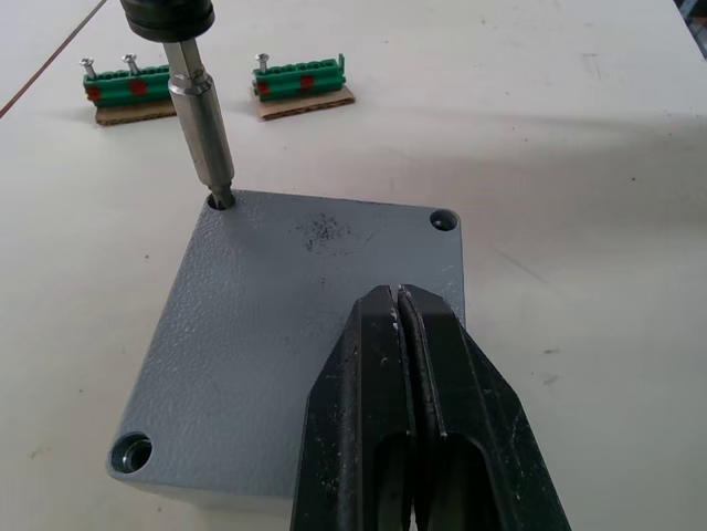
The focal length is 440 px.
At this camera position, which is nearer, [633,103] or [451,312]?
[451,312]

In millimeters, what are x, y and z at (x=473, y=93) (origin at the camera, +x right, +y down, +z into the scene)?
(68, -97, 250)

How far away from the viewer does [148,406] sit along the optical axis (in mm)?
91

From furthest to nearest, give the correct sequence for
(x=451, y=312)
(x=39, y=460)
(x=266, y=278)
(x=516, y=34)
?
1. (x=516, y=34)
2. (x=39, y=460)
3. (x=266, y=278)
4. (x=451, y=312)

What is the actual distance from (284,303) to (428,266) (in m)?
0.037

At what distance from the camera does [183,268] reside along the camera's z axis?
0.359 ft

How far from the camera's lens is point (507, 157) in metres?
0.221

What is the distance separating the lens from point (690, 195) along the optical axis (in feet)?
0.700

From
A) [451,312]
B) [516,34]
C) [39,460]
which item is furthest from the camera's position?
[516,34]

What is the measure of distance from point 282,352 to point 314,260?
26mm

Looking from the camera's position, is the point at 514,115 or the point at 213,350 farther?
the point at 514,115

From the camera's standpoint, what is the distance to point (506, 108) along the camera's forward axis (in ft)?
0.799

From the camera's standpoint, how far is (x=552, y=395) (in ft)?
0.500

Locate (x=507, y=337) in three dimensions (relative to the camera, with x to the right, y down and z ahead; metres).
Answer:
(0.057, 0.027, 0.164)

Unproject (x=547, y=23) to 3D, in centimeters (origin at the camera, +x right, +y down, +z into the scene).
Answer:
(13.3, -16.6, 30.1)

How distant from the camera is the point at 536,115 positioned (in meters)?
0.242

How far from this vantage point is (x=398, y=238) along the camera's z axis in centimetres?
11.8

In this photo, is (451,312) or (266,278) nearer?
(451,312)

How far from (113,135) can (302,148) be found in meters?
0.095

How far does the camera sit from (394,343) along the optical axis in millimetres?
72

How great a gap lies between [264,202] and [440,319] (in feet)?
0.217

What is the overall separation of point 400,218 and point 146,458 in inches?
3.29

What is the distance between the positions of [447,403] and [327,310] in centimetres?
4.9
